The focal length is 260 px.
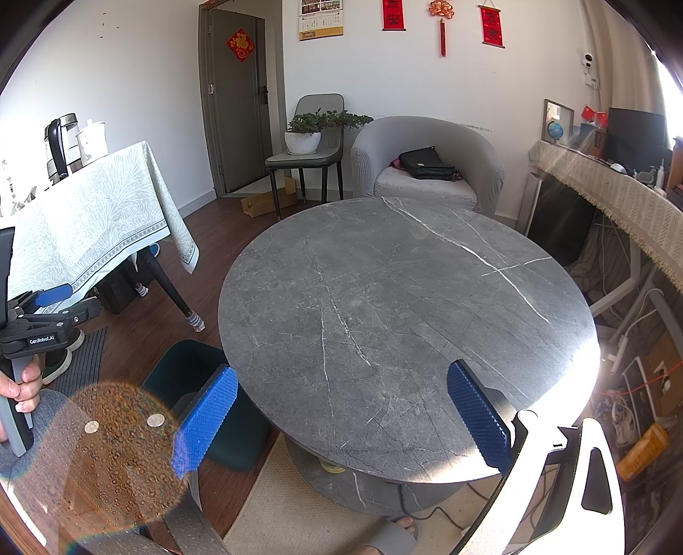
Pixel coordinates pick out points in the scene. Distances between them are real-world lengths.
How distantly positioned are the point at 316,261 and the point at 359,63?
167.5 cm

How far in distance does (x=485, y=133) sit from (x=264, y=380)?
1768 mm

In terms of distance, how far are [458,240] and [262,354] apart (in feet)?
1.02

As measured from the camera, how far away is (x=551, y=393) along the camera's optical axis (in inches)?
6.18

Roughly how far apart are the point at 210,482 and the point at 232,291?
589mm

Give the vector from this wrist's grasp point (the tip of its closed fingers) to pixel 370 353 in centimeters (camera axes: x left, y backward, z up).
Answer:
(-2.3, -8.0, -1.7)

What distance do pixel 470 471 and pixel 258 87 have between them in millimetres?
3143

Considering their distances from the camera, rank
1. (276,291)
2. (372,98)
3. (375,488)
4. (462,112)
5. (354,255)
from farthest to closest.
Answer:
(372,98) → (462,112) → (375,488) → (354,255) → (276,291)

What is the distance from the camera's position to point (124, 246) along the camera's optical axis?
514 mm

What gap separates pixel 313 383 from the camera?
18.9cm

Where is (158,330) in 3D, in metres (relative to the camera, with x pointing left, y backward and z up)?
(0.783, -0.915, -0.181)

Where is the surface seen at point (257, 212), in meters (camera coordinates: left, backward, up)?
(0.599, -1.757, 0.540)

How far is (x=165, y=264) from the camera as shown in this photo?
4.388 feet

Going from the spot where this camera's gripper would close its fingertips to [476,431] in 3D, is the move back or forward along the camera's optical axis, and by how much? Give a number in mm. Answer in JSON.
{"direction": "back", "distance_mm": 54}

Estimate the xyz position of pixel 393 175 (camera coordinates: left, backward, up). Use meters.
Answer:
(-0.259, -1.188, 0.551)

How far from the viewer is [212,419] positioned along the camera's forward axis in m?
0.08

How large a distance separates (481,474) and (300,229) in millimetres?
376

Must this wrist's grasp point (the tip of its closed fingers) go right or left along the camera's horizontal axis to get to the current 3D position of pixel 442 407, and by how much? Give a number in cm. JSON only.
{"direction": "right", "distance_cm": 7.3}

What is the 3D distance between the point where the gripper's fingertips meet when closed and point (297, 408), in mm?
73

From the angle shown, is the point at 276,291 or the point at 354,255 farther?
the point at 354,255

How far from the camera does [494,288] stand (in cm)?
26.9

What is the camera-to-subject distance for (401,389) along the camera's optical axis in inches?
7.12

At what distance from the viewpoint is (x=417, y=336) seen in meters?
0.22

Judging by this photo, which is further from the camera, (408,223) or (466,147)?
(466,147)

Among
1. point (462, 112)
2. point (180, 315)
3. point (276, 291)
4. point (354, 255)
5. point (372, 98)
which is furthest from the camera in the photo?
point (372, 98)

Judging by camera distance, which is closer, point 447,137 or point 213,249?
point 447,137

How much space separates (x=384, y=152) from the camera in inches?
49.22
